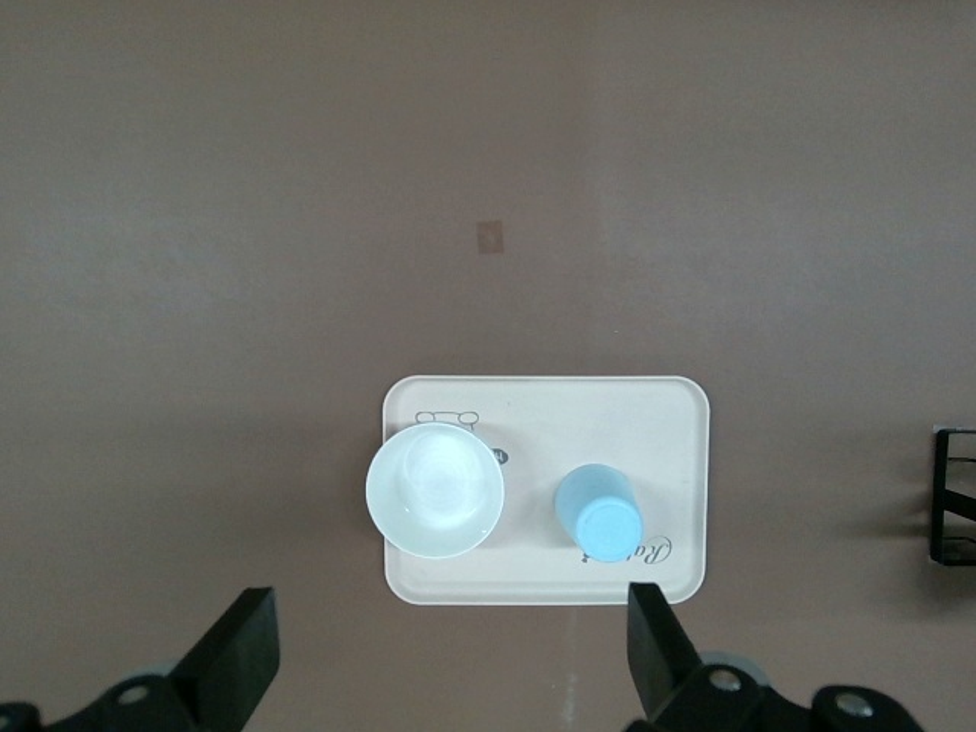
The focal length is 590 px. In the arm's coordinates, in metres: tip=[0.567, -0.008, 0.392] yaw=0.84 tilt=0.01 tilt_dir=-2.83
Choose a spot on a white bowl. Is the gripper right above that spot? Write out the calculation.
White bowl: at (435, 484)
Going straight down, the gripper lands at: (488, 404)
Gap right in the picture ≈ -0.049 m
Gap up in the picture ≈ -0.071 m
Picture right, in the arm's axes = (cos(yaw), sin(yaw)) = (cos(0.84), sin(0.84)) = (0.667, 0.745)
Picture up, in the arm's axes = (-sin(yaw), cos(yaw)) = (-0.745, 0.667)
Move = gap right × picture right + gap up × picture up = -0.049 × (0.667, 0.745) + (-0.071) × (-0.745, 0.667) = (0.020, -0.084) m
New position = tip + move = (0.567, -0.008) + (0.020, -0.084) = (0.587, -0.092) m
Length of the move = √(0.020² + (-0.084)²) = 0.086 m
Lined up (within 0.02 m)? 0.086 ≥ 0.02, so no
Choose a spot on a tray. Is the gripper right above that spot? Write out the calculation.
Tray: at (546, 426)
Going straight down, the gripper lands at: (488, 404)
Gap right in the picture ≈ 0.055 m
Gap up in the picture ≈ -0.021 m
Picture right, in the arm's axes = (cos(yaw), sin(yaw)) = (cos(0.84), sin(0.84)) = (0.667, 0.745)
Picture up, in the arm's axes = (-sin(yaw), cos(yaw)) = (-0.745, 0.667)
Move = gap right × picture right + gap up × picture up = 0.055 × (0.667, 0.745) + (-0.021) × (-0.745, 0.667) = (0.052, 0.027) m
New position = tip + move = (0.567, -0.008) + (0.052, 0.027) = (0.619, 0.019) m
Length of the move = √(0.052² + 0.027²) = 0.059 m
Lined up (within 0.02 m)? 0.059 ≥ 0.02, so no
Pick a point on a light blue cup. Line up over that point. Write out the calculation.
Light blue cup: at (598, 511)
Going straight down, the gripper lands at: (488, 404)
Gap right in the picture ≈ 0.091 m
Gap up in the picture ≈ -0.077 m
Picture right, in the arm's axes = (cos(yaw), sin(yaw)) = (cos(0.84), sin(0.84)) = (0.667, 0.745)
Picture up, in the arm's axes = (-sin(yaw), cos(yaw)) = (-0.745, 0.667)
Move = gap right × picture right + gap up × picture up = 0.091 × (0.667, 0.745) + (-0.077) × (-0.745, 0.667) = (0.118, 0.016) m
New position = tip + move = (0.567, -0.008) + (0.118, 0.016) = (0.685, 0.008) m
Length of the move = √(0.118² + 0.016²) = 0.119 m
Lined up before the move (within 0.02 m)? 0.119 ≥ 0.02, so no
